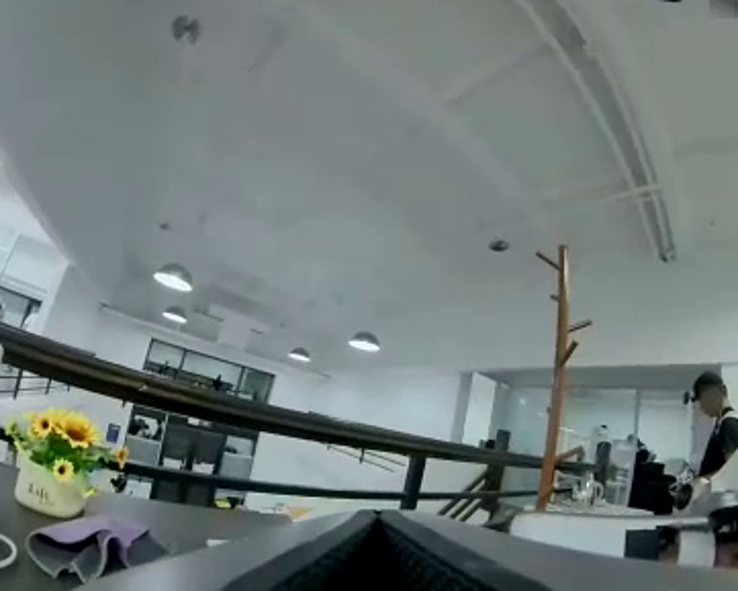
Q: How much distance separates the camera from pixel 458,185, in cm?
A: 329
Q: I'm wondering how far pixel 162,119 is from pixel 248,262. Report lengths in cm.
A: 285
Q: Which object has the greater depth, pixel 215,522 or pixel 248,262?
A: pixel 248,262
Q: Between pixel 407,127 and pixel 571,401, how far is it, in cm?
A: 477
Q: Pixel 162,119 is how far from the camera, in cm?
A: 292
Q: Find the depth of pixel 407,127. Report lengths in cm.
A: 281
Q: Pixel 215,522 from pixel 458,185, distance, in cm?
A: 350
